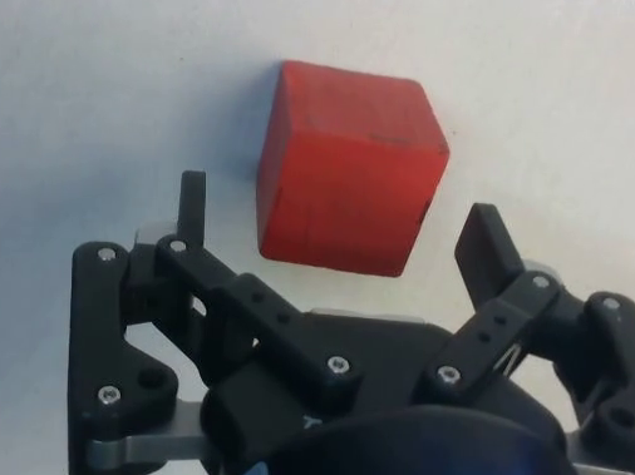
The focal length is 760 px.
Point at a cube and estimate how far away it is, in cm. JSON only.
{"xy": [355, 154], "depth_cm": 22.8}
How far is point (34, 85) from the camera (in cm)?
27.0
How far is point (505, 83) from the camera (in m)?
0.268
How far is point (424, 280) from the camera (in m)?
0.323
